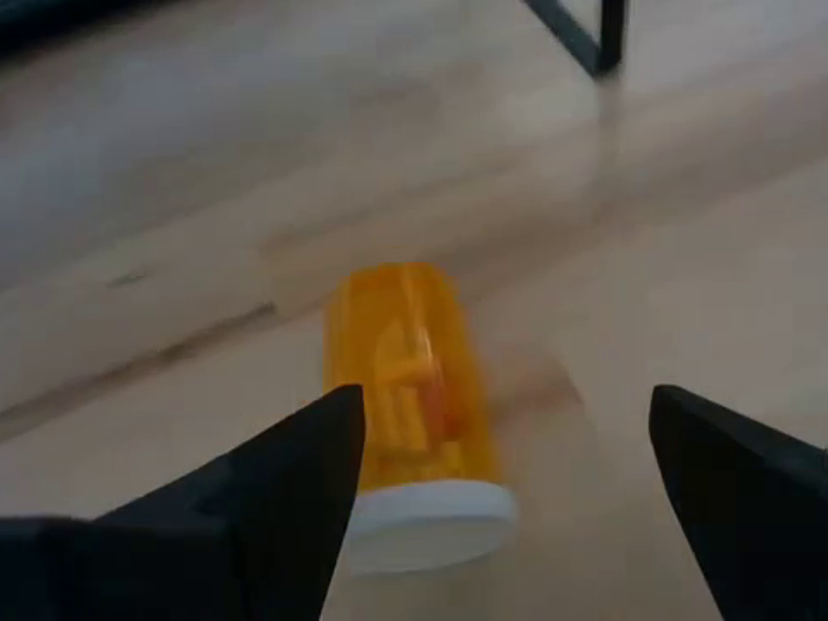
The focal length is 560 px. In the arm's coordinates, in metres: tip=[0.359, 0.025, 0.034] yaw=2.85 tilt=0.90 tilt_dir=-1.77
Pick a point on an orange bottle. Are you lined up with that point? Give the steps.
Orange bottle: pixel (411, 414)
Where the gripper would land if it went straight down: (522, 474)
Error right in the picture ≈ -0.024 m
Error up in the picture ≈ 0.006 m
Picture right, in the arm's axes = (cos(yaw), sin(yaw)) = (cos(2.85), sin(2.85)) = (-0.958, 0.287)
Picture up, in the arm's axes = (-sin(yaw), cos(yaw)) = (-0.287, -0.958)
Move = error right × picture right + error up × picture up = -0.024 × (-0.958, 0.287) + 0.006 × (-0.287, -0.958) = (0.021, -0.013) m
Goal = tip + move = (0.359, 0.025) + (0.021, -0.013) = (0.380, 0.012) m
Distance to move = √(0.021² + (-0.013)²) = 0.025 m
Lined up (within 0.02 m)? 0.025 ≥ 0.02, so no
